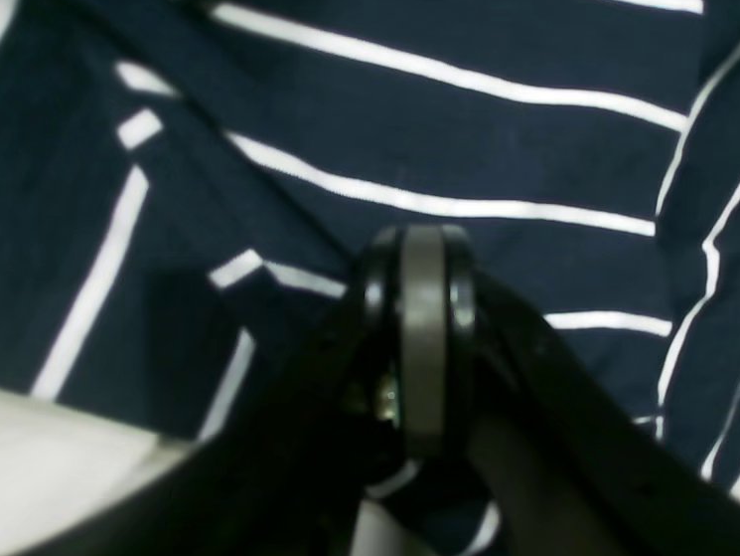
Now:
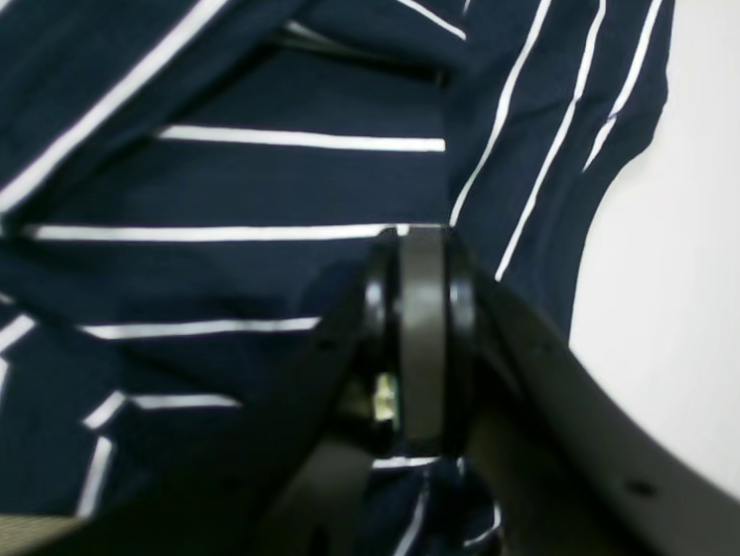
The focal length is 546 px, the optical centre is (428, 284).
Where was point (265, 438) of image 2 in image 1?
on the gripper
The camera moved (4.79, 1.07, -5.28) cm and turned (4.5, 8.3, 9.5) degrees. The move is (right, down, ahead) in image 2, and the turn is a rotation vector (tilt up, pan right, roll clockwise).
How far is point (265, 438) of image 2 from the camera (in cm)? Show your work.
In image 1: it moves with the camera, so can't triangulate
Estimated depth ≈ 6.5 cm
